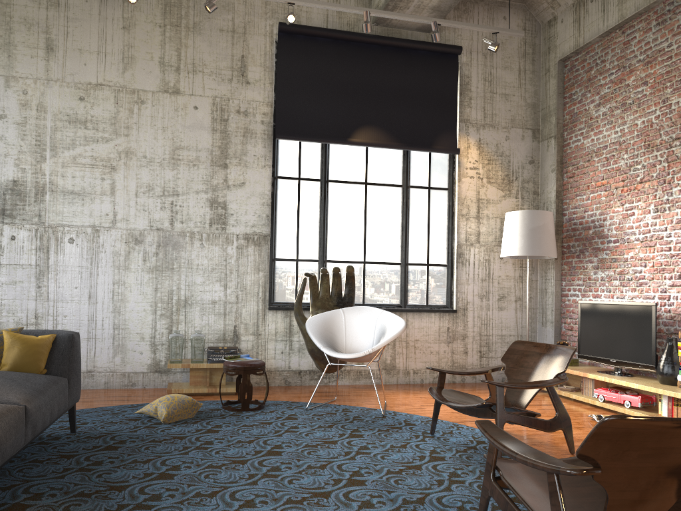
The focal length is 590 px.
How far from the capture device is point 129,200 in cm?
690

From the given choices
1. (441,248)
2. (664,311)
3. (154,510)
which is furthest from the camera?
(441,248)

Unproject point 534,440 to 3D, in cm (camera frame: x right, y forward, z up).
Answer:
(159, 483, -136)

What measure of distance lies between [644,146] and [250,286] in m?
4.77

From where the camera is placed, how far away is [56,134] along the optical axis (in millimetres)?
6724

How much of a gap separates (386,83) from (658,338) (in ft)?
14.6

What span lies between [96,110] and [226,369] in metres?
3.48

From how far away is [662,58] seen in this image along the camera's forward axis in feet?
20.6

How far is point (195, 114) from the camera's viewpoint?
7112 millimetres

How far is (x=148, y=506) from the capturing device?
3184mm

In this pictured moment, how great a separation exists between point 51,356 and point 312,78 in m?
4.72

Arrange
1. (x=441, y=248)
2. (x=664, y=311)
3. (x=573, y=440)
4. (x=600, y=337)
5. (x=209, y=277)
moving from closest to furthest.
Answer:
(x=573, y=440) → (x=664, y=311) → (x=600, y=337) → (x=209, y=277) → (x=441, y=248)

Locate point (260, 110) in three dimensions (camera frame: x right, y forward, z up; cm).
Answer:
(-99, 730, 204)

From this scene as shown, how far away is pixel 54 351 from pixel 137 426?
1026 mm

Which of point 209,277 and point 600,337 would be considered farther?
point 209,277

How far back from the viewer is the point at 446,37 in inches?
313

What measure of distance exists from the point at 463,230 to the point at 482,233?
0.96ft

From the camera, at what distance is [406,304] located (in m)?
7.81

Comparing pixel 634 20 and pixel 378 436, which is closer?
pixel 378 436

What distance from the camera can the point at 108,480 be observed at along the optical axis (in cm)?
358

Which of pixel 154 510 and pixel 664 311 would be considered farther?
pixel 664 311

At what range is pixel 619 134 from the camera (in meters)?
6.90

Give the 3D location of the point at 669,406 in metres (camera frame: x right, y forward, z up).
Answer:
(3.07, 5.50, -1.23)
